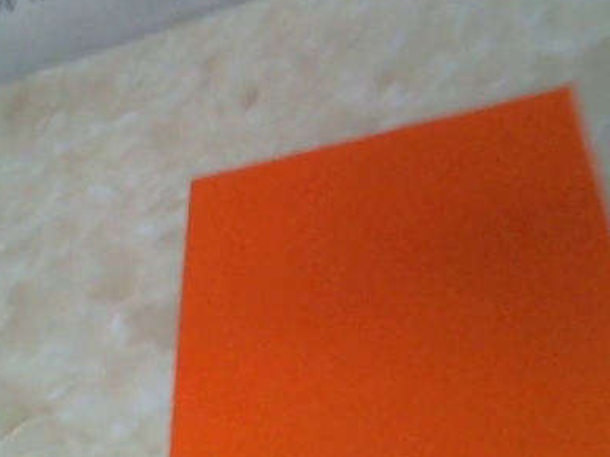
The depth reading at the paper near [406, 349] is 25 centimeters.
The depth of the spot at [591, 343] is 23 centimeters.
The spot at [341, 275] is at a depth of 28 centimeters.
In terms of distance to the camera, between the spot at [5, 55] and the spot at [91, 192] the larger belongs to the spot at [5, 55].
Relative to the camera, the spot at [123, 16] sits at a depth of 44 centimeters.
